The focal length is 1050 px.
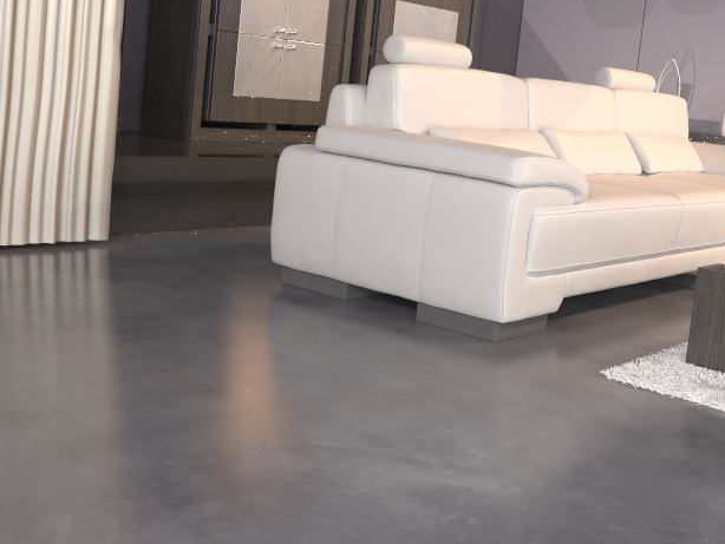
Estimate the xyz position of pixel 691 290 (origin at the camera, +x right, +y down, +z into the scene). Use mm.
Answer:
(1289, 77, 4032)

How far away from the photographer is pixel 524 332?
3063 millimetres

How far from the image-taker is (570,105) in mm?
4219

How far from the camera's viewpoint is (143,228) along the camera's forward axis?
4169 millimetres

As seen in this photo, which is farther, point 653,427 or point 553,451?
point 653,427

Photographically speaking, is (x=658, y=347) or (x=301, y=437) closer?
(x=301, y=437)

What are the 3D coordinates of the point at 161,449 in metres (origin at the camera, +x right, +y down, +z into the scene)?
(-0.36, 0.32, 1.96)

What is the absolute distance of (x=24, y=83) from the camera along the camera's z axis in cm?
351

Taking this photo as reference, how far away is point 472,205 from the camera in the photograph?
291 cm

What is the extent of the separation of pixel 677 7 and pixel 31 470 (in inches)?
237

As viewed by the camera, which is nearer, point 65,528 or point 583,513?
point 65,528

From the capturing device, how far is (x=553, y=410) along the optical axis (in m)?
2.38

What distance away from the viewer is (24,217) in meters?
3.60

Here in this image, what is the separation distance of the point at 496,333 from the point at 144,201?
1768mm

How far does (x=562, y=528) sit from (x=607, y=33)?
19.6 ft

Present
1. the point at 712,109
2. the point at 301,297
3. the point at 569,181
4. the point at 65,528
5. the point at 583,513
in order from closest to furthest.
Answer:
the point at 65,528 < the point at 583,513 < the point at 569,181 < the point at 301,297 < the point at 712,109

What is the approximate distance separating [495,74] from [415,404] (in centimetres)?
186

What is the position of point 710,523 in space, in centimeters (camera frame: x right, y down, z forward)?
(60, 44, 182)

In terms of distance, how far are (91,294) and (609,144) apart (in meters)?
2.25

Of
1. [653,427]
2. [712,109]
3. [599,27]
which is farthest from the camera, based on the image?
[599,27]

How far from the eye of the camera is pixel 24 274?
326cm

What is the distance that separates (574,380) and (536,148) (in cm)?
138

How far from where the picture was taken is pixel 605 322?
10.9ft
